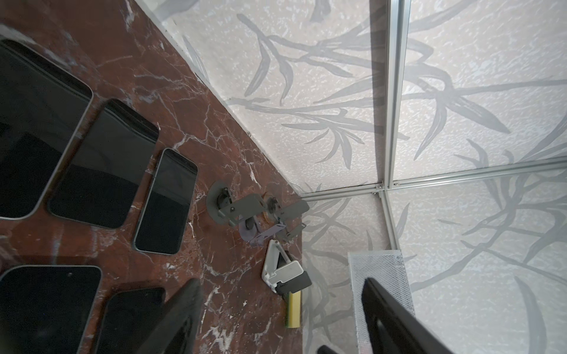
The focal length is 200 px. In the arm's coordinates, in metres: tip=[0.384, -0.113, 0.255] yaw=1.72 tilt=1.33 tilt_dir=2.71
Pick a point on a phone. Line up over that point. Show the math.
Phone: pixel (158, 237)
Spot straight below the gripper: (34, 292)
Offset right in the image: about 0.100 m
Offset up in the image: about 0.063 m
Image right, in the arm's axes = (cos(yaw), sin(yaw)) = (cos(1.72), sin(1.72)) = (-0.149, 0.989)
Image up, in the arm's axes = (-sin(yaw), cos(yaw)) = (-0.989, -0.149)
Move = offset right * image right + offset up * image up = 0.100 * (-0.149, 0.989) + 0.063 * (-0.989, -0.149) = (-0.077, 0.090) m
New position = tip + move = (0.384, -0.113) + (-0.077, 0.090) = (0.307, -0.023) m
Distance to move = sqrt((-0.077)^2 + 0.090^2) = 0.118 m
Already lined up (within 0.02 m)? 0.118 >= 0.02, so no
